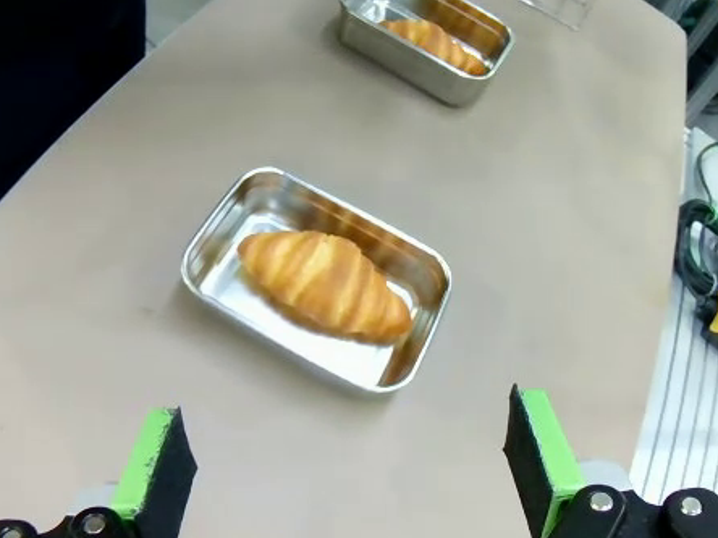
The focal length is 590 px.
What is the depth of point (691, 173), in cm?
85.3
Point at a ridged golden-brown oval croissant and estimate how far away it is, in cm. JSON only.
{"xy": [319, 277], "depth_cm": 43.6}
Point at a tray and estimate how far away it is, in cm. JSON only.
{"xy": [267, 199], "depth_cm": 48.5}
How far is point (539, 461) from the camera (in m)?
0.110
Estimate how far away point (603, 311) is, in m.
0.532
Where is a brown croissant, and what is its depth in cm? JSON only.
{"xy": [426, 34], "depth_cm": 61.8}
